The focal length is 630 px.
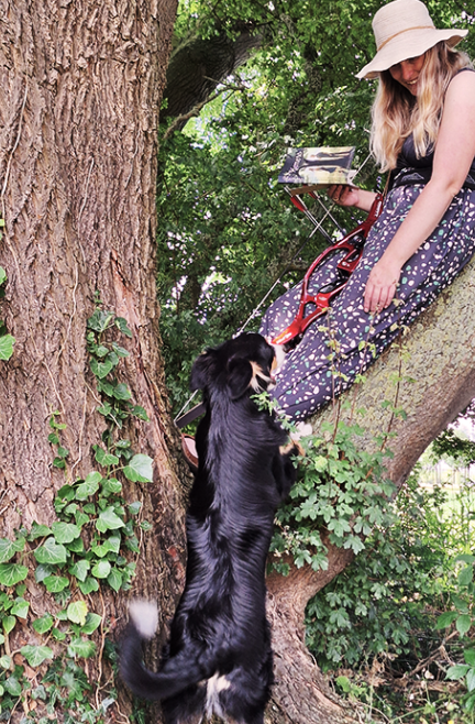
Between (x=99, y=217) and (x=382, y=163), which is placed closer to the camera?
(x=99, y=217)

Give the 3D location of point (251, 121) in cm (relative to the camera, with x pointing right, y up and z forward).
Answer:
(14, 245, 652)

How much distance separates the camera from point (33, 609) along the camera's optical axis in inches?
74.5

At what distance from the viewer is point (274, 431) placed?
8.23 feet

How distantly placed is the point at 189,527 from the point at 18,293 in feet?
3.34

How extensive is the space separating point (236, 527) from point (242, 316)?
307 centimetres

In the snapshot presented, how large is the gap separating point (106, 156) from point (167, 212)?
109 inches

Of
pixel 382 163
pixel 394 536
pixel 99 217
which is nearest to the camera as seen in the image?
pixel 99 217

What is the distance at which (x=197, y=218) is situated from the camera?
5.19m

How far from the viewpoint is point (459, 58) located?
2613 millimetres

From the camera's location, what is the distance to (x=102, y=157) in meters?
2.43

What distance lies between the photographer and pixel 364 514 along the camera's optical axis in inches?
95.9

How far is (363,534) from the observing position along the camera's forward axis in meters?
2.59

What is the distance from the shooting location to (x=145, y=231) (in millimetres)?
2532

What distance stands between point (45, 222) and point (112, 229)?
415 mm

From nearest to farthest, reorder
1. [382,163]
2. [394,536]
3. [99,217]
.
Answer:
[99,217] < [382,163] < [394,536]

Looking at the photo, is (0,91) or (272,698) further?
(272,698)

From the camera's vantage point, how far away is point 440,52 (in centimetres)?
259

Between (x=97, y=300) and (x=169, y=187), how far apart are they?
319 cm

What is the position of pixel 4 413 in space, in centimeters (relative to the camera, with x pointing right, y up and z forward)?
(-71, -16, 194)

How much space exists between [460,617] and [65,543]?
1.46m

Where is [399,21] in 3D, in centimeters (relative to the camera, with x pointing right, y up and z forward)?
(68, 143, 268)

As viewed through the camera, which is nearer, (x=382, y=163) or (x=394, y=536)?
(x=382, y=163)
